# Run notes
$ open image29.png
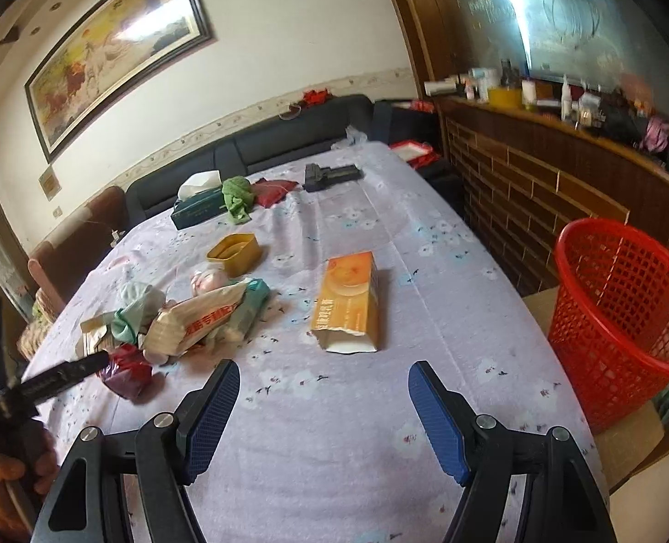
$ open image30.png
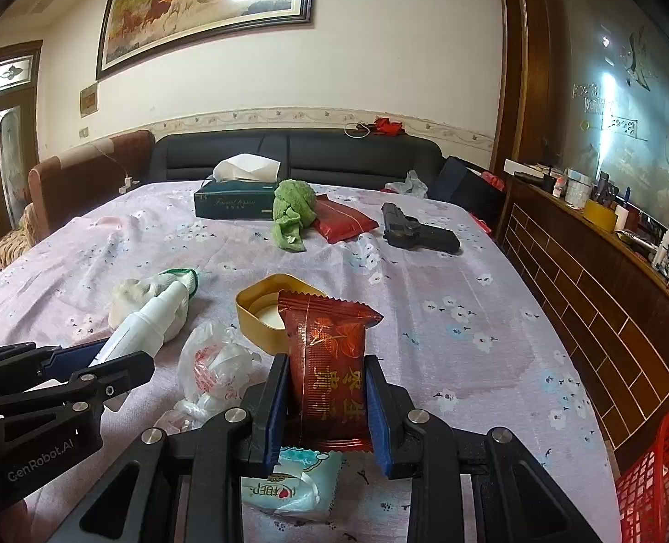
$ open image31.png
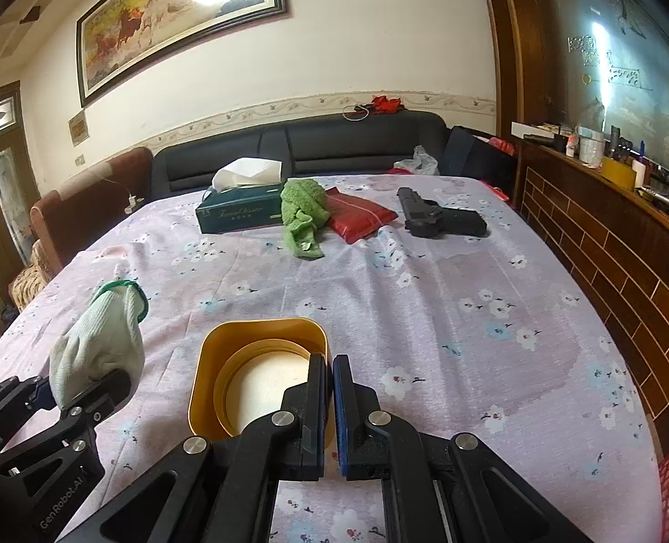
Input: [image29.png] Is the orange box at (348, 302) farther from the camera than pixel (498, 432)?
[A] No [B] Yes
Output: B
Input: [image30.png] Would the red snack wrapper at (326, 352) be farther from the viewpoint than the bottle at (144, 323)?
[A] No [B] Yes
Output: A
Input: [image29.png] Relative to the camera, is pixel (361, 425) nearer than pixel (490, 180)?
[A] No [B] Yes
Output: B
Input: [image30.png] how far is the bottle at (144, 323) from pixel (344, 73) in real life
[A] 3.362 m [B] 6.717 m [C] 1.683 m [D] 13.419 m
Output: C
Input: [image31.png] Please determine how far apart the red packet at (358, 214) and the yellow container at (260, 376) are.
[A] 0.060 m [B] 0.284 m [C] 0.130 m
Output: B
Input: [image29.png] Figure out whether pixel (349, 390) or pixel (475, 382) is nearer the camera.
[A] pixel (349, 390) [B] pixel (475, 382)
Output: B
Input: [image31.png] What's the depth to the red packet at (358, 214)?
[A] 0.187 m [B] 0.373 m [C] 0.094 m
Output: B
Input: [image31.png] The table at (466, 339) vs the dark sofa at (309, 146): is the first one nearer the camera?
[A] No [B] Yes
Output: B
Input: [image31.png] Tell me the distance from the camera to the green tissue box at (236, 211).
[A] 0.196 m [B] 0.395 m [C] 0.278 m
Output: B
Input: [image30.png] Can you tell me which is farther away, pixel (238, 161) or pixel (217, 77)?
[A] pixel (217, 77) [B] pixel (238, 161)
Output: A
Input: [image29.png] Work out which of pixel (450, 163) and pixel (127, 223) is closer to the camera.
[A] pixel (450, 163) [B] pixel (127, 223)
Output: A
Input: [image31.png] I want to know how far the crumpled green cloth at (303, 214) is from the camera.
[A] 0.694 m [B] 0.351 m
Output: B
